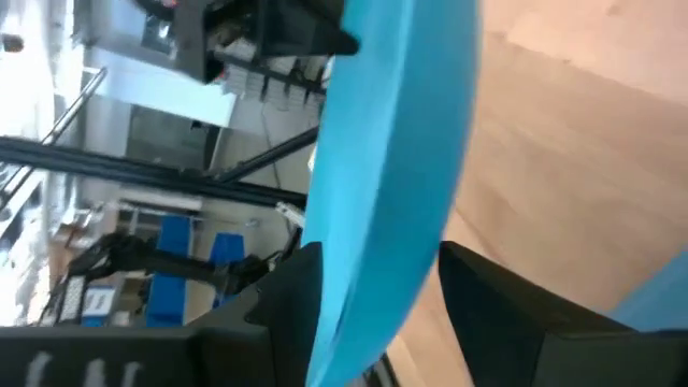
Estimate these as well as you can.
Query: How far away from the viewer does the surface at (549,33) sit?
Result: 0.35 m
Query: Looking at this photo, what's the depth of the surface at (63,45)?
Result: 3.73 m
Query: What is the distance between the camera and the surface at (158,87)?
Result: 4.32 m
Query: Report the depth value at the surface at (209,370).
Result: 0.04 m
